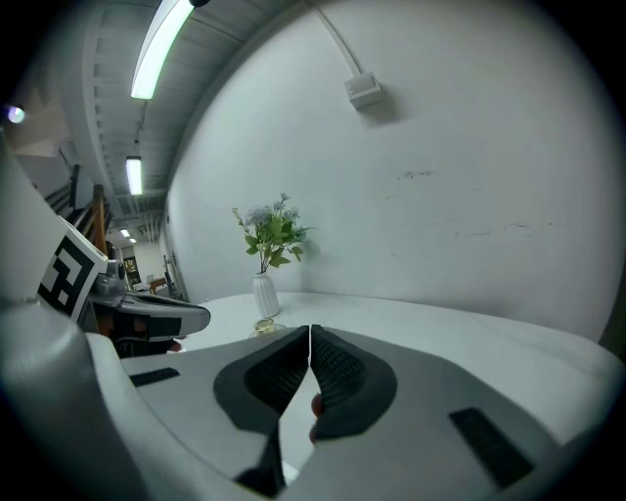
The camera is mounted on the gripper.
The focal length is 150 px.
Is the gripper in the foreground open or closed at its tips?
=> Closed at the tips
How much farther from the camera is pixel (335, 296) than pixel (432, 163)? No need to be exact.
=> 19 cm.
The container at (265, 324) is less than 35 cm from camera, true? True or false?
=> True.
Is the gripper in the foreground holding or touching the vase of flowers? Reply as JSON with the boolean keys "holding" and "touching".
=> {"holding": false, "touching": false}
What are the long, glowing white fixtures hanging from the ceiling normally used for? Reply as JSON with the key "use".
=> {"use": "lighting the room"}
